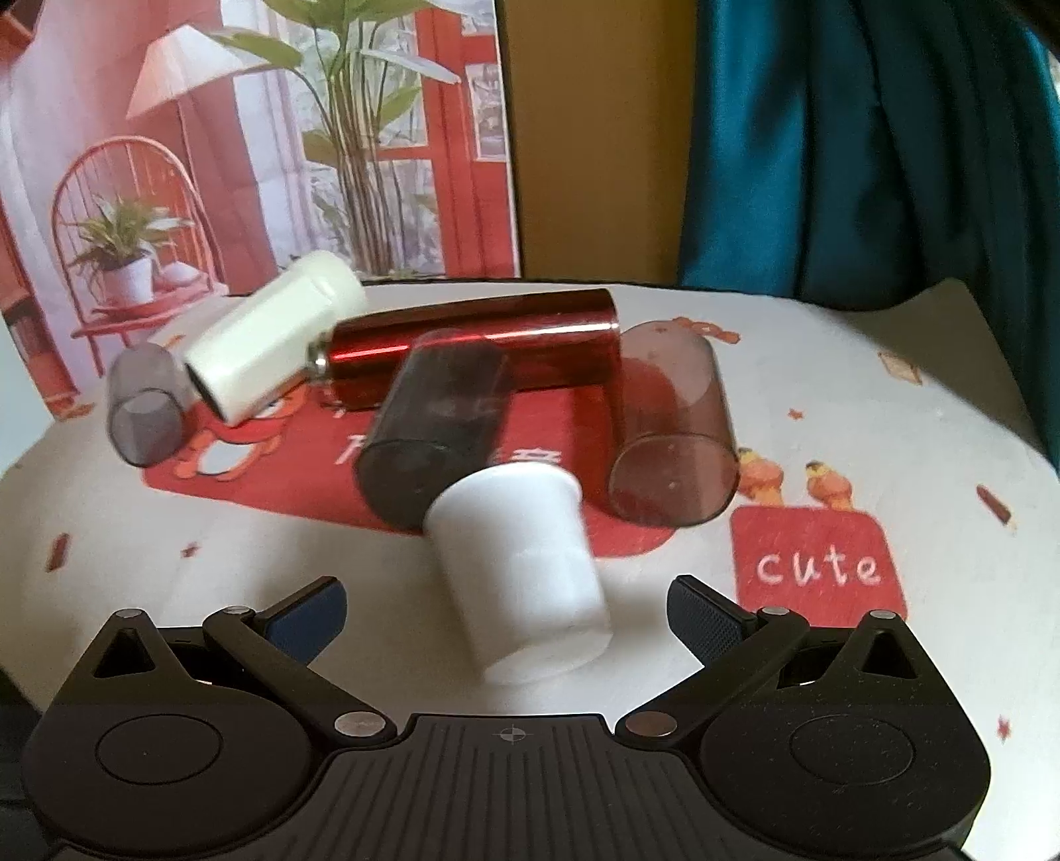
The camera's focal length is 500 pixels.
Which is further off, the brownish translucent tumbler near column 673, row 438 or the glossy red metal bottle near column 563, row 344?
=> I think the glossy red metal bottle.
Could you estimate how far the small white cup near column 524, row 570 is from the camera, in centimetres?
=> About 16.5 centimetres from the camera.
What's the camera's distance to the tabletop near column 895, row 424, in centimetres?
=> I'd estimate 27.5 centimetres.
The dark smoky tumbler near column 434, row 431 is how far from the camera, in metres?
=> Approximately 0.216 metres.
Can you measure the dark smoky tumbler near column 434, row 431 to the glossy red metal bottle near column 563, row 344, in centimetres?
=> The distance is about 11.9 centimetres.
